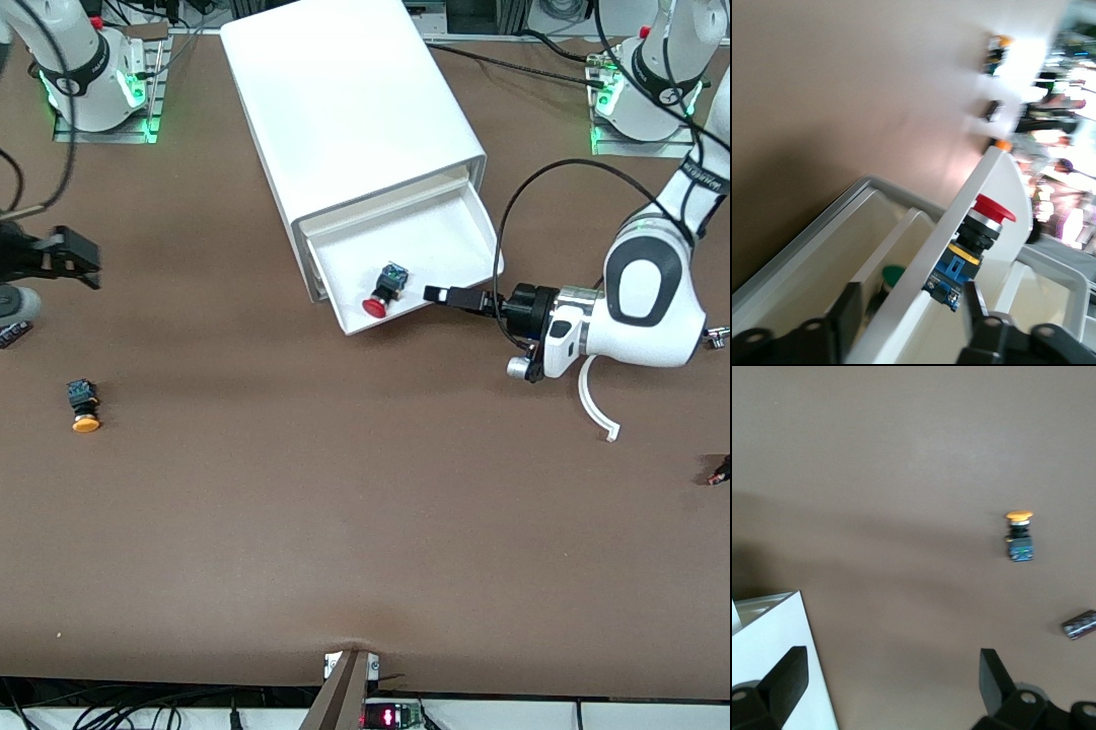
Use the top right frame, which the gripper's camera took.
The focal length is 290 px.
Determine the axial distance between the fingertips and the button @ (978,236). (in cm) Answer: I'd say 3.7 centimetres.
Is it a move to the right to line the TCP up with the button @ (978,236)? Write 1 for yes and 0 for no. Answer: 1
